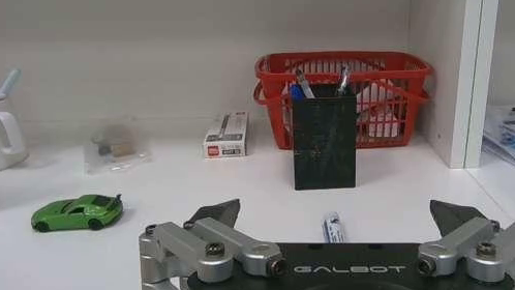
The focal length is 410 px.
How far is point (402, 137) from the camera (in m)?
0.588
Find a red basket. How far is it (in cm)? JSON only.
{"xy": [386, 78], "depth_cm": 54.2}
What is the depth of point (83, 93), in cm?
71.2
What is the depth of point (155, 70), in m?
0.705
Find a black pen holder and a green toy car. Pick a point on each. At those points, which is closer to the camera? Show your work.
Black pen holder: pixel (326, 117), depth ≈ 44.7 cm
Green toy car: pixel (94, 212), depth ≈ 39.3 cm
Compare the depths: 39.3 < 44.7
Answer: green toy car
